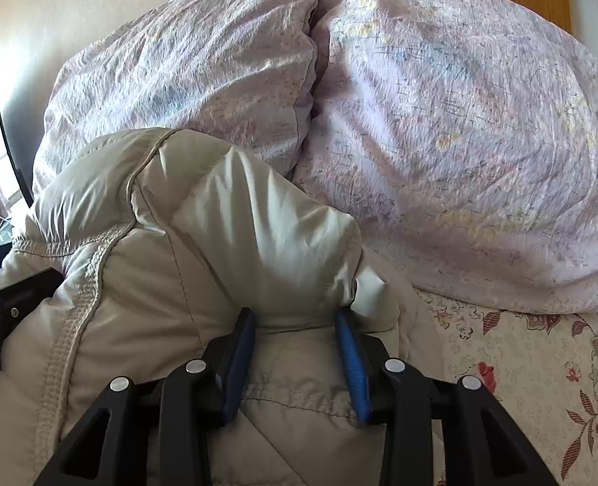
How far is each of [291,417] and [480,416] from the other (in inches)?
2.52

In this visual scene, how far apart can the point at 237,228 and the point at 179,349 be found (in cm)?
5.7

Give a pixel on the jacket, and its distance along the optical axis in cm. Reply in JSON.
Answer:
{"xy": [193, 238], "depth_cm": 11.0}

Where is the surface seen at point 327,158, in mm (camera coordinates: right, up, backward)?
(27, 78, -234)

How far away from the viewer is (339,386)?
88 mm

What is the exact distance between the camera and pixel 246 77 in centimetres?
21.8

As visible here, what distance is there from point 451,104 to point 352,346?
0.20m

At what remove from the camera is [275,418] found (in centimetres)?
7.9

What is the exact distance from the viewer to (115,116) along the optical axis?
0.28m

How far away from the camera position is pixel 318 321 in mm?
116

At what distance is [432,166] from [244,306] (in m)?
0.19

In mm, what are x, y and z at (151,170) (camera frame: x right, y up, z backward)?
(-71, 36, -109)

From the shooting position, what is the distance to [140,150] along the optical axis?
0.374ft

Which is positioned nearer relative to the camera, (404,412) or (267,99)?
(404,412)

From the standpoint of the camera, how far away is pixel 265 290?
11.2 centimetres

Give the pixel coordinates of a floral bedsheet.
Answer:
(530, 358)

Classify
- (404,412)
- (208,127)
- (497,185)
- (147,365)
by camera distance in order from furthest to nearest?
(208,127) > (497,185) > (147,365) > (404,412)

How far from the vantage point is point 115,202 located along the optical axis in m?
0.11

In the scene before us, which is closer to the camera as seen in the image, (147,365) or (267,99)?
(147,365)
